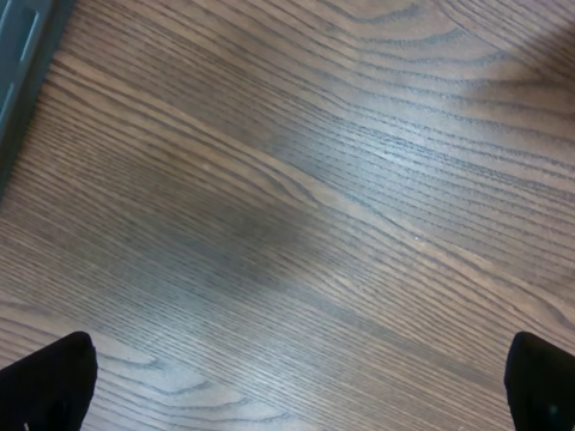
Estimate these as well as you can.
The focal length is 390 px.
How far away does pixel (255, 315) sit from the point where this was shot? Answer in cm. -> Looks like 26.8 centimeters.
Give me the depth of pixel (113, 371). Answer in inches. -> The camera is 10.8 inches from pixel (113, 371).
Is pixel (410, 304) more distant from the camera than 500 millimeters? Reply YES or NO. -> NO.
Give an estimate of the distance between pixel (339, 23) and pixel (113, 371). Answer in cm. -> About 27.7 centimeters, straight-line.
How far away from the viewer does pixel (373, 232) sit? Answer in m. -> I'd estimate 0.259 meters.
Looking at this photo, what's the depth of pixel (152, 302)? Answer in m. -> Approximately 0.265 meters.
